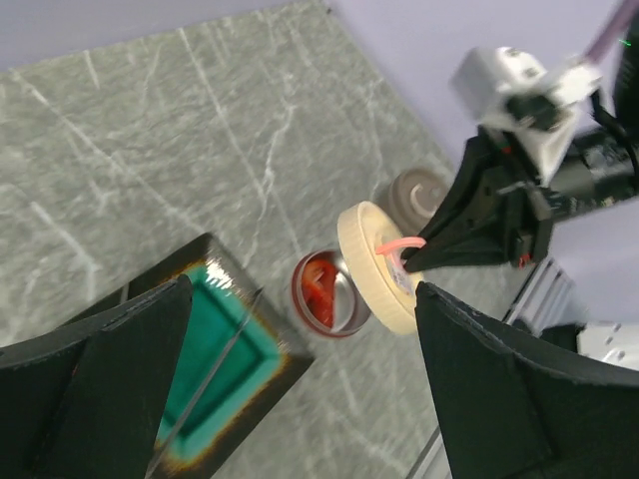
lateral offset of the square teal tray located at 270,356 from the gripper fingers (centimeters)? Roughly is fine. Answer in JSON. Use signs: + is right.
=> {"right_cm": -5}
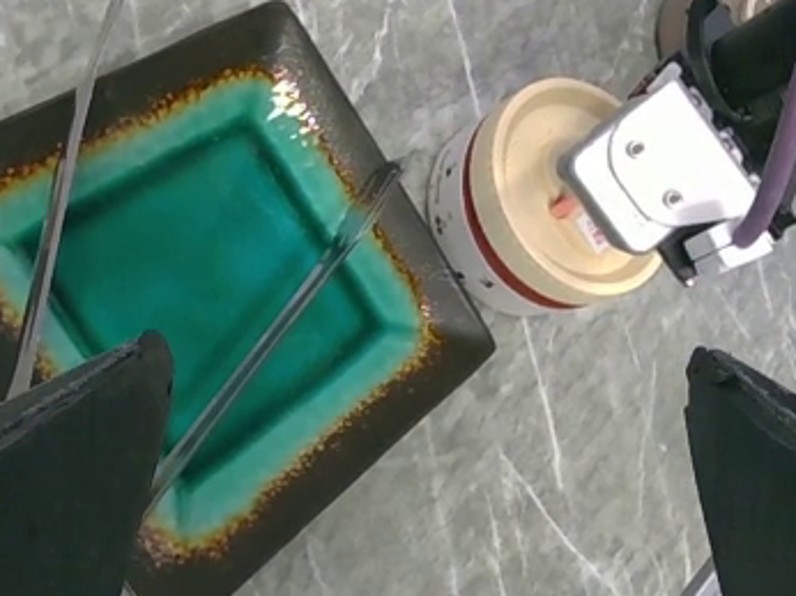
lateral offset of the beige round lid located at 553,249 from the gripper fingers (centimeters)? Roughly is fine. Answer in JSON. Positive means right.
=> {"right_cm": 5}
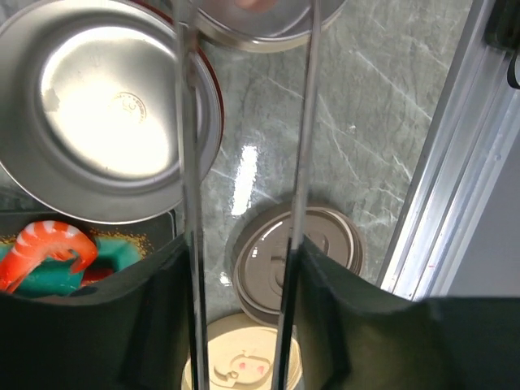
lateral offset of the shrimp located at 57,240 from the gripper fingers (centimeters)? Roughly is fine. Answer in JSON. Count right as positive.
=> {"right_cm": -12}
